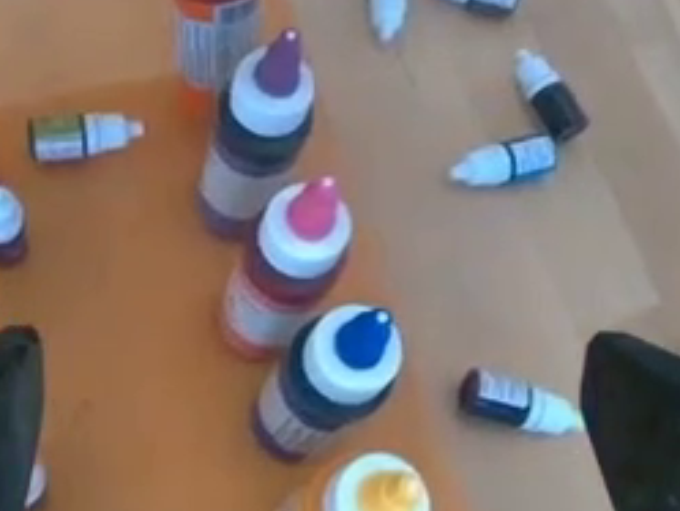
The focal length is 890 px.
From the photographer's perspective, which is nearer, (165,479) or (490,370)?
(165,479)

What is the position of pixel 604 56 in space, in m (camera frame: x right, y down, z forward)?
(0.132, -0.102, 0.468)

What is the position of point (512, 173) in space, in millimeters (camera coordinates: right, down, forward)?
(75, -37, 409)

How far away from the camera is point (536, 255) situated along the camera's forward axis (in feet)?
1.35

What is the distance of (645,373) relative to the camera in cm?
9.8

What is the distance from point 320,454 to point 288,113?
0.438 ft

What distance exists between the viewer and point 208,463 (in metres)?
0.34

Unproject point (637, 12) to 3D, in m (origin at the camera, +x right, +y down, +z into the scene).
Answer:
(0.154, -0.128, 0.486)

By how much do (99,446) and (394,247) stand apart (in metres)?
0.15

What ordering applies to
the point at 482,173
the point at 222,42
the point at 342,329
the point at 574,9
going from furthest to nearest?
the point at 574,9
the point at 482,173
the point at 222,42
the point at 342,329

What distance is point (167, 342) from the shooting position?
1.152ft

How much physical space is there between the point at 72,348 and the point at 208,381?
0.182ft

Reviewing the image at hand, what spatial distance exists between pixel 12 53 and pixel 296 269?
0.644ft

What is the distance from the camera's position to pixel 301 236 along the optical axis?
0.27m

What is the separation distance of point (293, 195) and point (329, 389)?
0.06 meters

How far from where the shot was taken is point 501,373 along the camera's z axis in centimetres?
38.3

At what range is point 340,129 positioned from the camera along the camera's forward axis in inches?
16.25

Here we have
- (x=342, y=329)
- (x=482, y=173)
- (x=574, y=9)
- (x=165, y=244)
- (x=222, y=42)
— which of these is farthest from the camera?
(x=574, y=9)

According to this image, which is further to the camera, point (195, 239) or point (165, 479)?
point (195, 239)

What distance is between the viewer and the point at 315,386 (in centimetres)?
27.5

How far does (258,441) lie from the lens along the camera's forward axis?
0.34 m

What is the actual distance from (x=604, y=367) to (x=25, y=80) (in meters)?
0.34

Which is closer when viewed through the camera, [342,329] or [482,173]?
[342,329]
